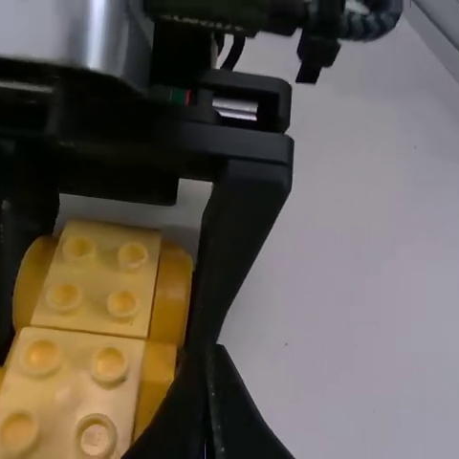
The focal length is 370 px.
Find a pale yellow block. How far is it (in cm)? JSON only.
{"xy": [68, 394], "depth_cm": 9.0}
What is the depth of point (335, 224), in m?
0.198
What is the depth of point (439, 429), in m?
0.139
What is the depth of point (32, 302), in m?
0.114
